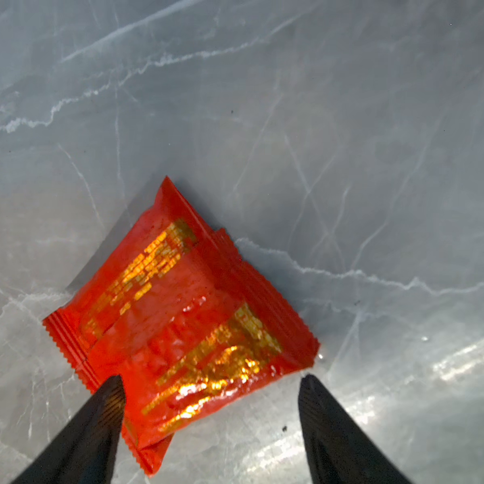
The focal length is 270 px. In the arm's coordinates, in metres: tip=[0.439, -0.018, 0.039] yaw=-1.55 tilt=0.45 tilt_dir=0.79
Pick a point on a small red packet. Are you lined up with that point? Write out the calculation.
Small red packet: at (178, 320)
Where the gripper would land: (218, 380)
Offset right in the picture ≈ -0.017 m
Offset up in the picture ≈ 0.020 m
Picture right, in the arm's axes = (cos(yaw), sin(yaw)) = (cos(-1.55), sin(-1.55)) = (0.021, -1.000)
Picture up, in the arm's axes = (-sin(yaw), cos(yaw)) = (1.000, 0.021)
Move = offset right * picture right + offset up * picture up = -0.017 * (0.021, -1.000) + 0.020 * (1.000, 0.021) = (0.020, 0.017) m
Target = tip + move = (0.439, -0.018) + (0.020, 0.017) = (0.459, -0.001) m
Length of the move = sqrt(0.020^2 + 0.017^2) = 0.026 m
Lined up (within 0.02 m)? 0.026 >= 0.02, so no
